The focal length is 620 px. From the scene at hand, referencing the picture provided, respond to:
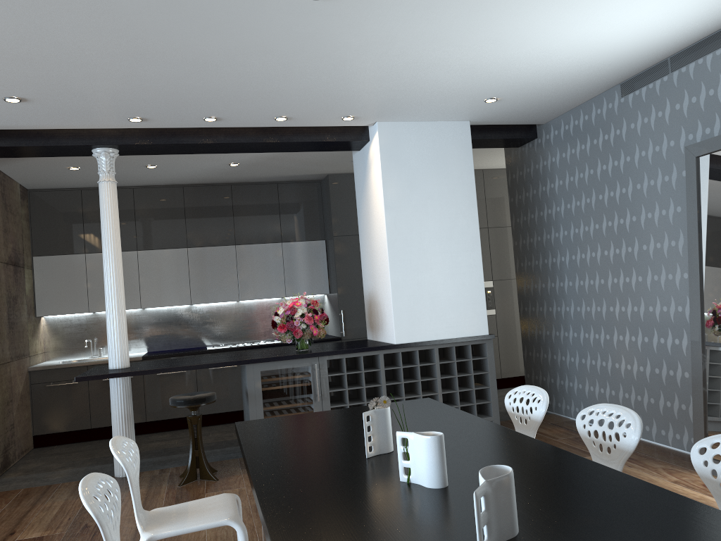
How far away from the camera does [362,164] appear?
6382 millimetres

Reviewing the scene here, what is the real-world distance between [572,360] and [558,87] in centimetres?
263

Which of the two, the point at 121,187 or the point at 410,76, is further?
the point at 121,187

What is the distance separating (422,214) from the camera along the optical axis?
5843mm

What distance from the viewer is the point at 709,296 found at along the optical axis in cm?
432

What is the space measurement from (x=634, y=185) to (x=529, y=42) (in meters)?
1.69

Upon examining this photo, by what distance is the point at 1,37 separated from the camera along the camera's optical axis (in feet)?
11.4

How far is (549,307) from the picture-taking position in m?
6.51

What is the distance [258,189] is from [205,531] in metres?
5.02

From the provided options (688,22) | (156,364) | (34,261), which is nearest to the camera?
(688,22)

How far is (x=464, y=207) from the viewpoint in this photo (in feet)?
19.5

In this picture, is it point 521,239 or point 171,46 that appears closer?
point 171,46

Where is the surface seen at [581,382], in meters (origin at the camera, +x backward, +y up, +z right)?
(-6.04, -1.08, 2.14)

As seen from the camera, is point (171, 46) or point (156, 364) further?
point (156, 364)

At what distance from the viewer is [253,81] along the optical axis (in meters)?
4.48

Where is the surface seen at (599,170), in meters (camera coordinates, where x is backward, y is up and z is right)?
(-5.56, 0.89, 2.13)

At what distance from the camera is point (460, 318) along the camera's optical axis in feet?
19.3

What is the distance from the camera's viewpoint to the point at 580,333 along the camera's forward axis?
6.01 m

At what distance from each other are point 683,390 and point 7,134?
5.84 metres

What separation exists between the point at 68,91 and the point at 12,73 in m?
0.43

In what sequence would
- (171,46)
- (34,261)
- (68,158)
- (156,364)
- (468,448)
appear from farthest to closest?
(34,261) → (68,158) → (156,364) → (171,46) → (468,448)

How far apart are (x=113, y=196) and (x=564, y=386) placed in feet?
15.5

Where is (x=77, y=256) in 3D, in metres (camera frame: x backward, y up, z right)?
(-7.56, 0.17, -3.42)
